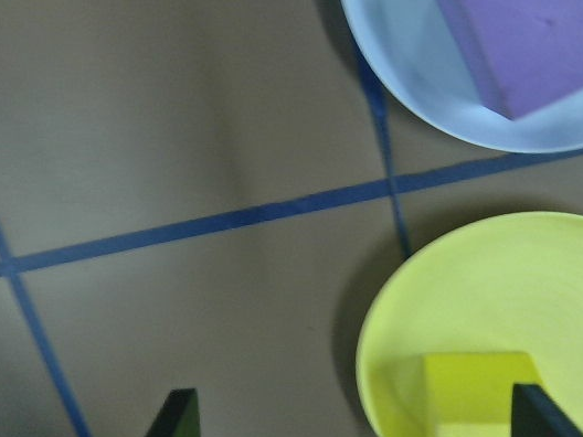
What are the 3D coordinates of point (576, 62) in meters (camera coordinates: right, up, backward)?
(0.129, 0.071, -0.223)

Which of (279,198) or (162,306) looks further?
(162,306)

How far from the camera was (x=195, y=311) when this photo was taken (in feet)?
1.134

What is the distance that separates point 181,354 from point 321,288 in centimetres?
11.2

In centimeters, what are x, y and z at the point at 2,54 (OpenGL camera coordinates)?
(-17.1, 9.7, -30.9)

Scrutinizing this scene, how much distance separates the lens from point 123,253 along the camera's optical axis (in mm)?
339

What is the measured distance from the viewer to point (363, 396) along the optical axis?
0.321 m

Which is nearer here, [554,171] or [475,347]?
[554,171]

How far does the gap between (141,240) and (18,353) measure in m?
0.139

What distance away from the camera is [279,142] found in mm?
301

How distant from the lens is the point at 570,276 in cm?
29.6

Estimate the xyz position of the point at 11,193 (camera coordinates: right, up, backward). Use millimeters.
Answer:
(-181, 16, -338)

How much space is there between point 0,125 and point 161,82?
0.110 metres

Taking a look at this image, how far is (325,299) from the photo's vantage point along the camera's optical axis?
1.075ft

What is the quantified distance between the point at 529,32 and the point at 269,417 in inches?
11.46

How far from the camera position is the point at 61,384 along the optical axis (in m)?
0.377

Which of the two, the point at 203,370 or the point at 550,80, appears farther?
the point at 203,370

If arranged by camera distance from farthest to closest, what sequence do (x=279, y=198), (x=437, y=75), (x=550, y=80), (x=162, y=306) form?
(x=162, y=306)
(x=279, y=198)
(x=437, y=75)
(x=550, y=80)

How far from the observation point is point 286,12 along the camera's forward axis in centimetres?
27.8

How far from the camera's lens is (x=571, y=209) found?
0.287 m

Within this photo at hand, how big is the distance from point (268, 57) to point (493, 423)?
0.771ft

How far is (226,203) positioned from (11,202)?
5.65 inches

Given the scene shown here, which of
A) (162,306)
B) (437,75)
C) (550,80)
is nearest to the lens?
(550,80)
